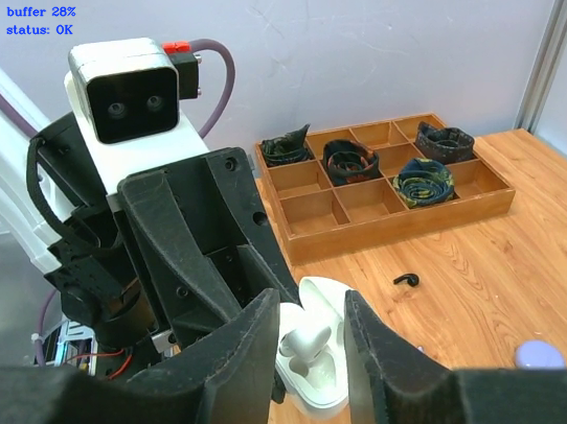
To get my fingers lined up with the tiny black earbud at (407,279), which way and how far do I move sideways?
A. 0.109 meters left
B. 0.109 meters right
B
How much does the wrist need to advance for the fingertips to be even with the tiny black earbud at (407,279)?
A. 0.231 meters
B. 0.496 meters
A
